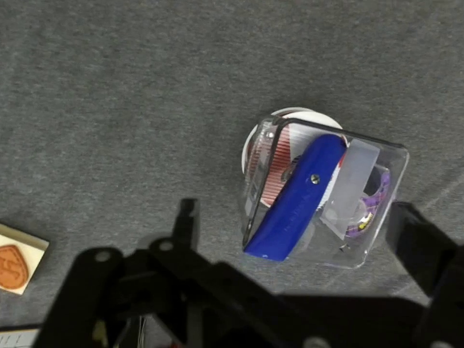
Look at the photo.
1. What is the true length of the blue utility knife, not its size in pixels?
11 centimeters
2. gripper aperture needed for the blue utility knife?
3 centimeters
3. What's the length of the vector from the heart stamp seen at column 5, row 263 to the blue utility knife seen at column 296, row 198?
26 centimeters
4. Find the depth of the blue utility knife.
27 centimeters
